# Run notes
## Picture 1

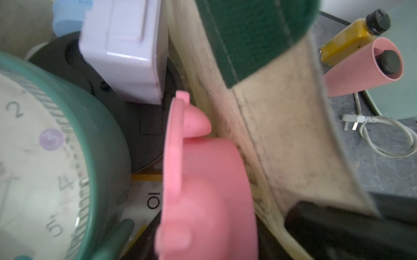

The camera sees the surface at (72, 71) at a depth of 0.11 m.
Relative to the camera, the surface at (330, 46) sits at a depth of 0.34 m.
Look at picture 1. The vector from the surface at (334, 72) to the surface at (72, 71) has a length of 0.44 m.
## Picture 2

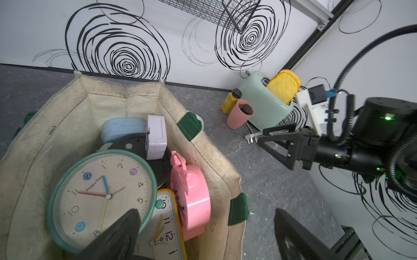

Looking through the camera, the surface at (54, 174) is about 0.18 m away.
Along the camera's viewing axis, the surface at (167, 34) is 0.51 m out.
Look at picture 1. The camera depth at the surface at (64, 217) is 0.07 m.
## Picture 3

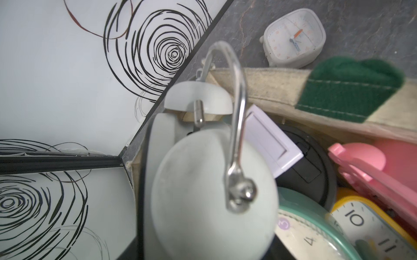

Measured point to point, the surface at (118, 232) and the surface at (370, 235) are 0.54 m apart.
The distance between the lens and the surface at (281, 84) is 0.10 m.
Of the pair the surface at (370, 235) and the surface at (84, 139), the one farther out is the surface at (84, 139).
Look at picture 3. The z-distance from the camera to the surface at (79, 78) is 0.36 m.
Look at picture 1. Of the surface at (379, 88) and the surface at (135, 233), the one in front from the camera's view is the surface at (135, 233).
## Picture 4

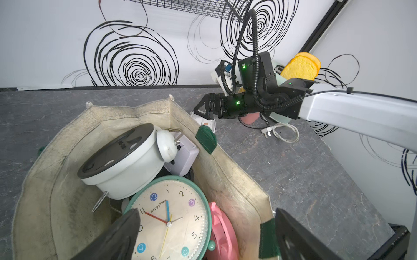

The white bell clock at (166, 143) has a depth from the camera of 0.21 m.
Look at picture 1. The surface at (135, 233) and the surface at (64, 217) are 0.07 m apart.
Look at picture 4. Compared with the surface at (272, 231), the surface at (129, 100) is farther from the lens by 0.34 m.
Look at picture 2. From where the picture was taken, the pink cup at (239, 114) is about 0.55 m away.
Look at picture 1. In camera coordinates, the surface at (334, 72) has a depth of 0.32 m.
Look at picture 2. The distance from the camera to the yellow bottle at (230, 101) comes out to 0.61 m.
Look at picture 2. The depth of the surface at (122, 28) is 0.45 m.
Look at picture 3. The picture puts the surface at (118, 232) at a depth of 0.42 m.
